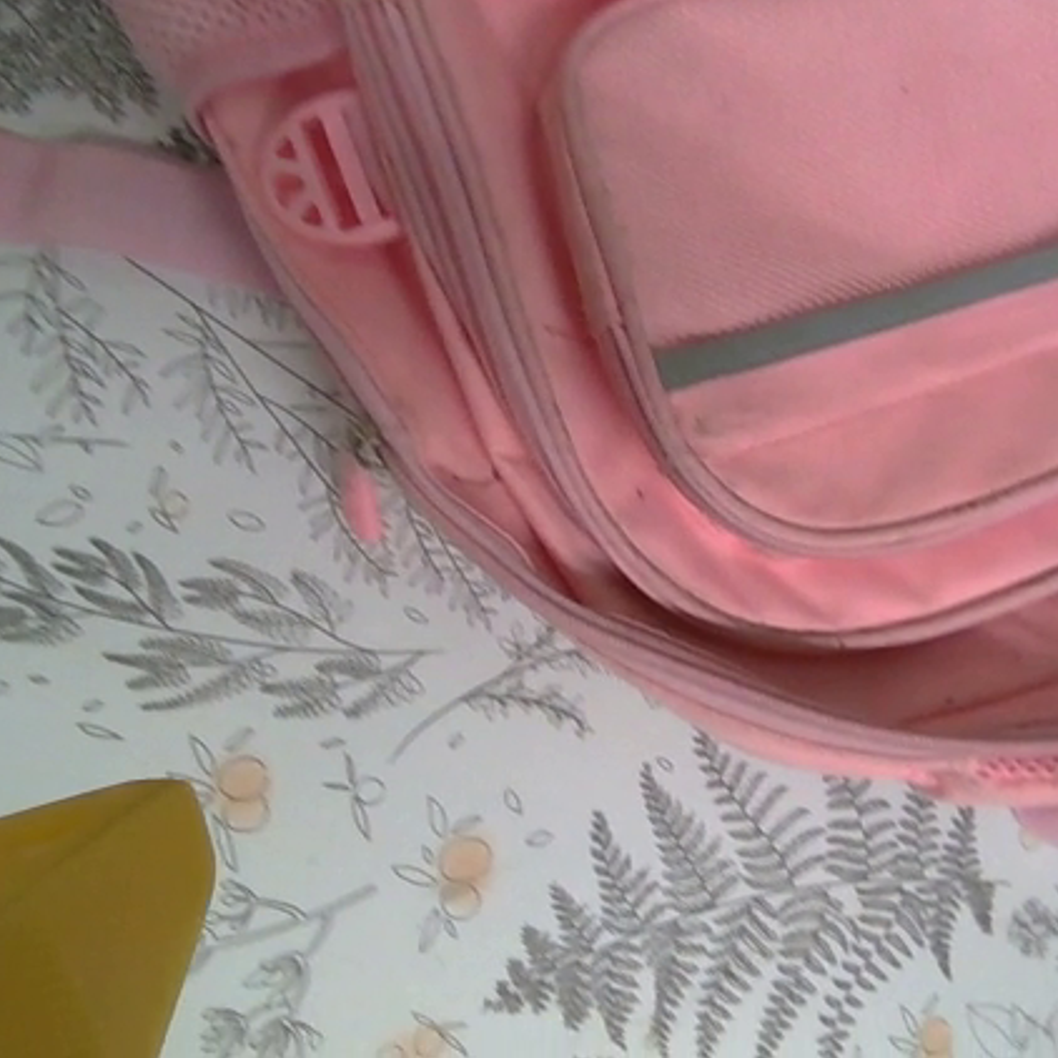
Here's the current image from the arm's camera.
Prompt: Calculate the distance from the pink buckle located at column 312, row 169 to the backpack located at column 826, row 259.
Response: roughly 119 mm

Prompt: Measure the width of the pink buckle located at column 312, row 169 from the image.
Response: roughly 23 mm

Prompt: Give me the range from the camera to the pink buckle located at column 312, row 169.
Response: roughly 212 mm

